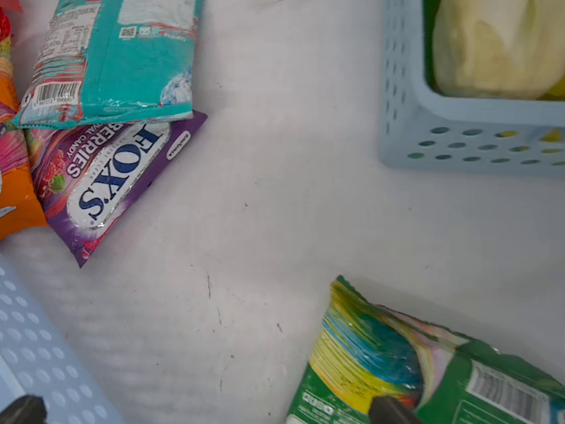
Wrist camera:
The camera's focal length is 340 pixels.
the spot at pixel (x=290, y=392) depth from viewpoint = 21.5cm
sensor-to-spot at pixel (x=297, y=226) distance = 24.1cm
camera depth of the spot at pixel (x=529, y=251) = 24.3cm
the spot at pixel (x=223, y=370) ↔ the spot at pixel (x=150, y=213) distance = 11.4cm
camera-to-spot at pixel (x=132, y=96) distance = 22.0cm
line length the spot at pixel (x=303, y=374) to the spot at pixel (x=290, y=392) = 1.3cm
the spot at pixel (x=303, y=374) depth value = 21.8cm
